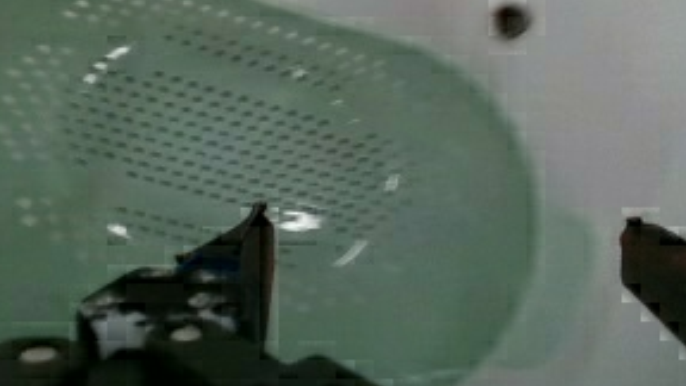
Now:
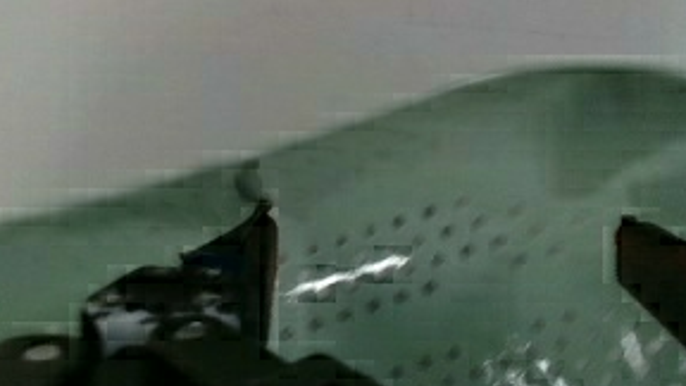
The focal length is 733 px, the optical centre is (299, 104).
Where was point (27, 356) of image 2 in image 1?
on the gripper
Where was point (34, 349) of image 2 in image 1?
on the gripper
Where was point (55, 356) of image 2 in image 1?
on the gripper
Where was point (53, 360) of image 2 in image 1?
on the gripper
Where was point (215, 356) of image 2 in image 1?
on the gripper
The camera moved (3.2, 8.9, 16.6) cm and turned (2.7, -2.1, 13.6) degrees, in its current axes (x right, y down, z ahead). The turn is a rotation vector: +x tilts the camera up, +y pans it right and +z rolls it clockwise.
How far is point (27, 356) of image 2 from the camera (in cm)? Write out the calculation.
Same point in image 1: it moves with the camera, so can't triangulate
Depth ≈ 9.7 cm
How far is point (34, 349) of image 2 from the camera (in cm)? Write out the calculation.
Same point in image 1: it moves with the camera, so can't triangulate
Depth ≈ 9.8 cm
